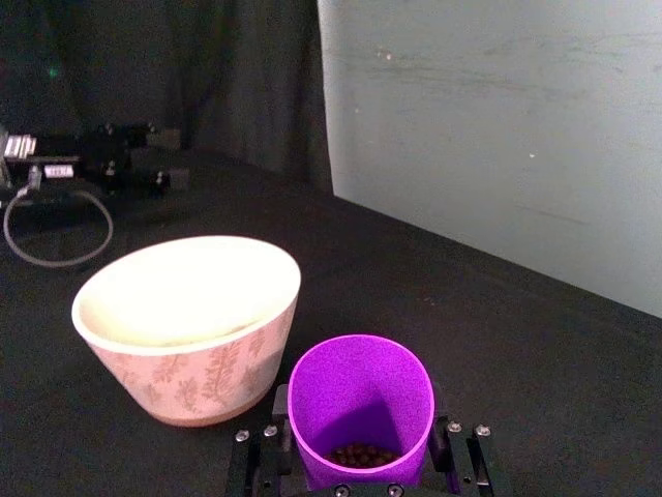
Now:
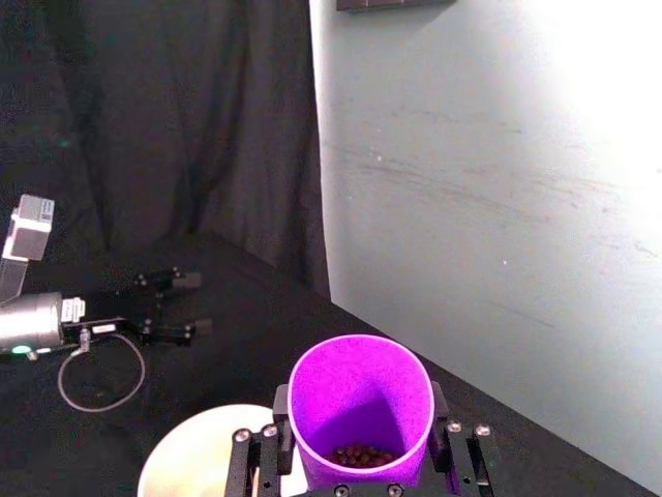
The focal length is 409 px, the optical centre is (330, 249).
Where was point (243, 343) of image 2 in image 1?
[234, 227]
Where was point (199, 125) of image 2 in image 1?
[188, 23]
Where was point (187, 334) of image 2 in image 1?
[159, 180]
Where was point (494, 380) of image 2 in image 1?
hidden
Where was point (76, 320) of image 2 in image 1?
[22, 157]
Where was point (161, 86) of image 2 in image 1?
out of view
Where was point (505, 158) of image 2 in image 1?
[534, 27]
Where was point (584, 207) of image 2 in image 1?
[631, 69]
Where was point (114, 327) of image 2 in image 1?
[71, 171]
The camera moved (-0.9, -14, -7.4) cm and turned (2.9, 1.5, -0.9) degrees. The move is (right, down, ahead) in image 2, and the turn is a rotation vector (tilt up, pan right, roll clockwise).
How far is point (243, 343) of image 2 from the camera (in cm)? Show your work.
Match in image 1: (234, 227)
Lens distortion: small
Corrected for the turn = (234, 227) rotated by (-2.9, -1.5, 0.9) degrees = (223, 246)
Disparity in y = 246 − 343 = -97 px
Pixels from centre = 246 − 249 = -3 px
Depth = (focal length × move down − pixels from centre × move ahead) / disparity = (409 × (-14) − (-3) × (-7.4)) / (-97) = (-5726 − 22.2) / (-97) = -5748.2 / (-97) = 59.3 cm
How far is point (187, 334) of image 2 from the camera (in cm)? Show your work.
Match in image 1: (159, 180)
Lens distortion: small
Corrected for the turn = (159, 180) rotated by (-2.9, -1.5, 0.9) degrees = (149, 198)
Disparity in y = 198 − 334 = -136 px
Pixels from centre = 198 − 249 = -51 px
Depth = (focal length × move down − pixels from centre × move ahead) / disparity = (409 × (-14) − (-51) × (-7.4)) / (-136) = (-5726 − 377.4) / (-136) = -6103.4 / (-136) = 44.9 cm
